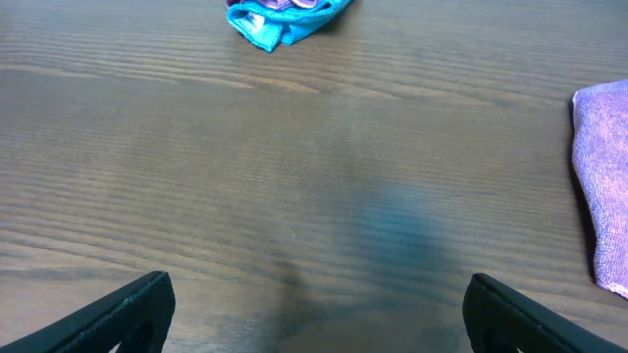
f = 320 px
Prompt: fingertips to the purple terry cloth at (x=601, y=101), forward component along the gripper's axis only? Report lengths in centimetres. Roughly is fine.
Response: 20 cm.

Prompt: Tell me the sideways offset of the purple terry cloth at (x=601, y=101) relative to the end effector. Report lengths in centimetres. Roughly is fine.
Response: Right by 24 cm.

